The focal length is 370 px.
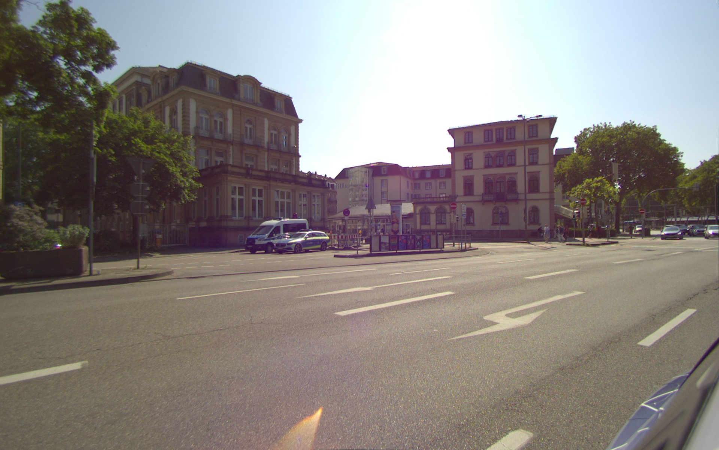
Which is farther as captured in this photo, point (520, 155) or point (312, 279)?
point (520, 155)

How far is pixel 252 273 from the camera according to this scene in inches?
486

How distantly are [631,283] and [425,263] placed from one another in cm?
737

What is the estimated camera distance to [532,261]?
1460 centimetres

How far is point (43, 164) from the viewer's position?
82.6 ft

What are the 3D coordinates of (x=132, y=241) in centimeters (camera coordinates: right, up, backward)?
(-1735, -153, -2897)

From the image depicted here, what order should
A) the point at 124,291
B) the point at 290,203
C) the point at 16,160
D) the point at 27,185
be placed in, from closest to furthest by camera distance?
the point at 124,291 → the point at 290,203 → the point at 16,160 → the point at 27,185

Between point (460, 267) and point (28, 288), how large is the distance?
12157mm

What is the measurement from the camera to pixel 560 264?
13.4 meters

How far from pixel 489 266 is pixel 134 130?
994 inches

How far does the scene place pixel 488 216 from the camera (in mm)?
53387

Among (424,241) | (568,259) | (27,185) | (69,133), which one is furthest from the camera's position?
(27,185)

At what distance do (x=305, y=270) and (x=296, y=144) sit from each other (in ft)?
124

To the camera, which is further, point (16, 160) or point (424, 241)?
point (16, 160)

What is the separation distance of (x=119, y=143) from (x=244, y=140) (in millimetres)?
18465

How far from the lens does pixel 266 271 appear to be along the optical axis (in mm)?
12688

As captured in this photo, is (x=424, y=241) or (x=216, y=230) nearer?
(x=424, y=241)

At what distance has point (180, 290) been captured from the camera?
8827mm

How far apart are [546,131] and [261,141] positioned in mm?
38043

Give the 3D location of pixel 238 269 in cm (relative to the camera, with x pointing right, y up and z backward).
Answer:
(-411, -165, -1314)

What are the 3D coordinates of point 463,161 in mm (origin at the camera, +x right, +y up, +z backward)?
(16156, 8407, -55057)

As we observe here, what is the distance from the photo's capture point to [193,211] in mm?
37587

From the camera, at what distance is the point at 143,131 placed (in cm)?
2641
